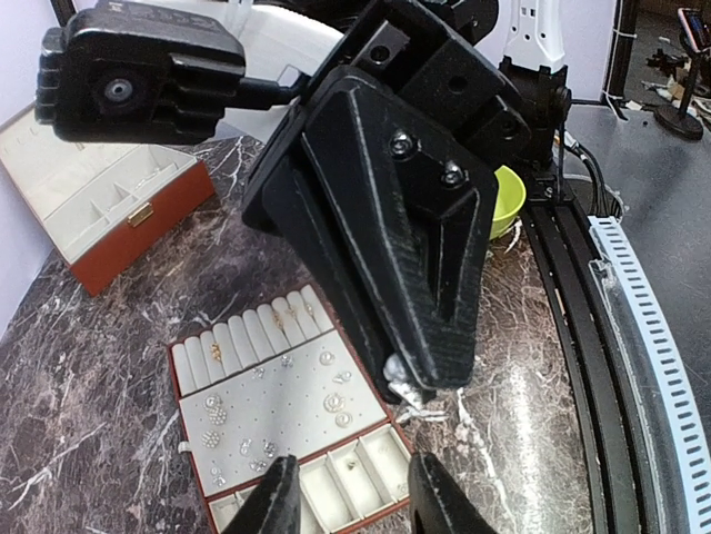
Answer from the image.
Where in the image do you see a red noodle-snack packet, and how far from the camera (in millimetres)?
Not in view.
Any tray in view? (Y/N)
Y.
